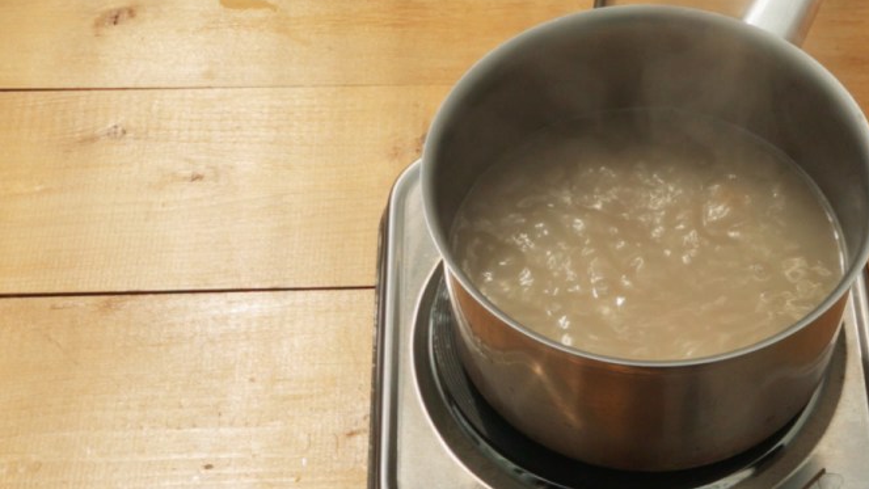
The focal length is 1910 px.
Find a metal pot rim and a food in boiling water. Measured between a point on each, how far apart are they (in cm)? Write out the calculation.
Metal pot rim: at (621, 16), depth ~ 74.4 cm
Food in boiling water: at (649, 236), depth ~ 76.8 cm
Difference in the image plane ~ 8.6 cm
Depth difference = 76.8 - 74.4 = 2.4 cm
Total distance = sqrt(difference in the image plane**2 + depth difference**2) = sqrt(8.6**2 + 2.4**2) = 8.9 cm
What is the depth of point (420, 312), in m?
0.784
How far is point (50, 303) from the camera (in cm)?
82.7
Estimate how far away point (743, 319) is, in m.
0.742
